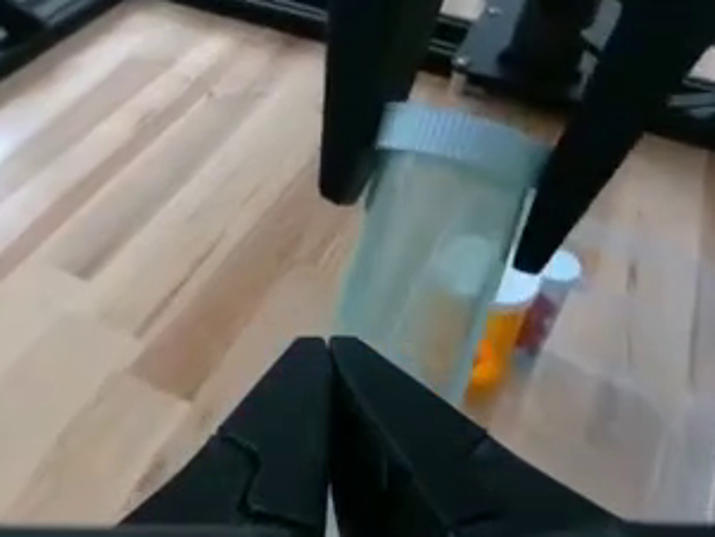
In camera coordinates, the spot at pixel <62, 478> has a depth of 33.6 centimeters.
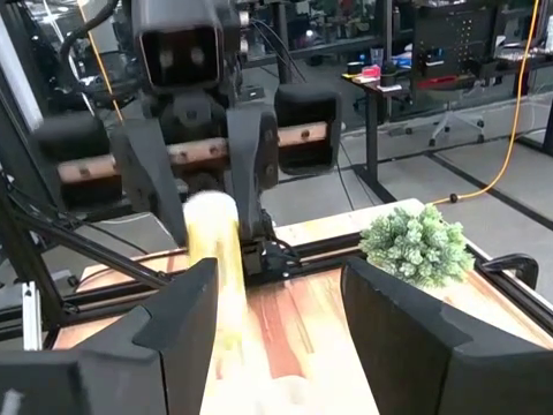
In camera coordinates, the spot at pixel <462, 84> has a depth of 215.9 centimeters.
